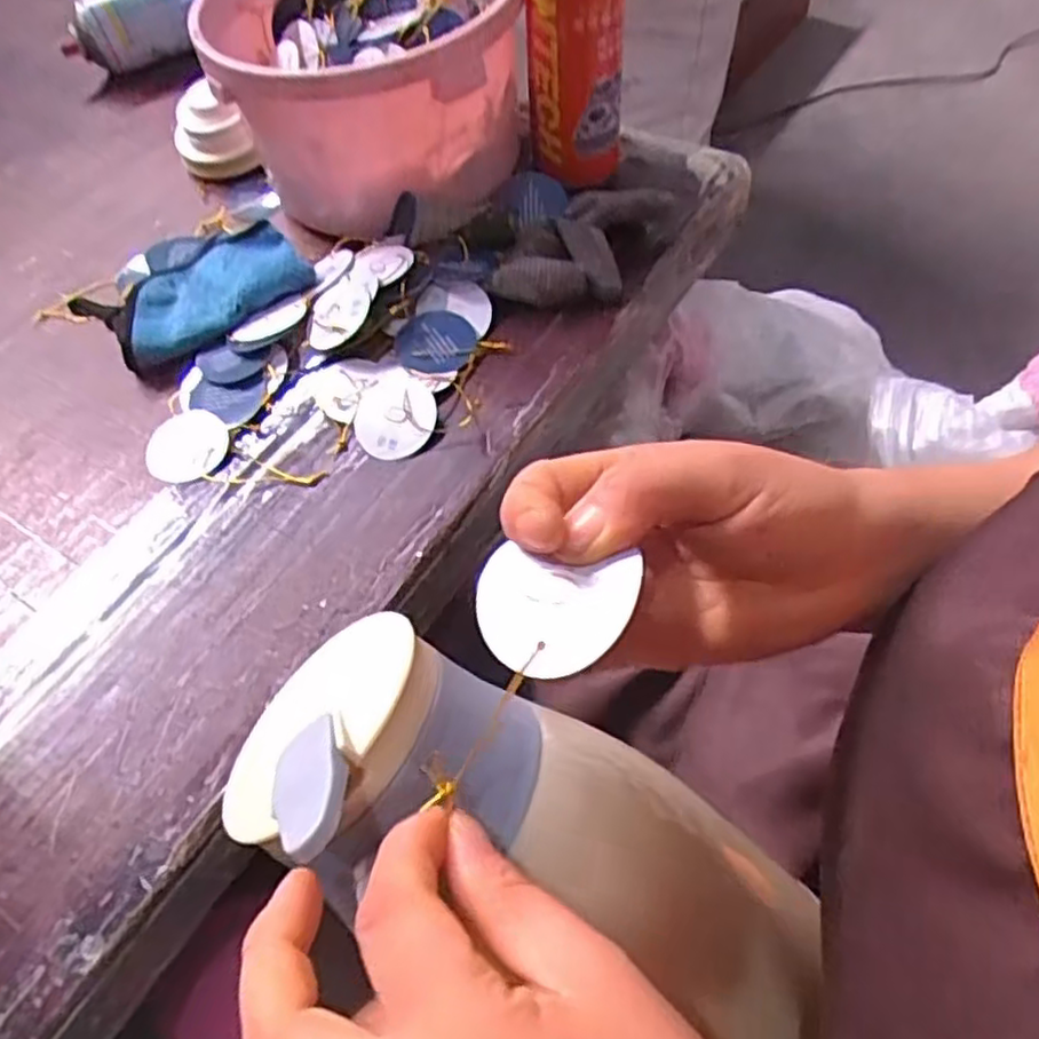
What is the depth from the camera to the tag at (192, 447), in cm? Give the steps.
Opposite edges: (146, 447), (229, 447)
Actual size across the line of sight ~ 5.1 cm
Apparent size = 229 - 146 = 83 px
Focal length ~ 800 px
Depth = focal length * actual size / apparent size = 800 * 5.1 / 83 = 49.2 cm
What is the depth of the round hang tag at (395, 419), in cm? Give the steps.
Opposite edges: (396, 367), (396, 461)
Actual size across the line of sight ~ 5.7 cm
Apparent size = 461 - 367 = 94 px
Depth = focal length * actual size / apparent size = 800 * 5.7 / 94 = 48.5 cm
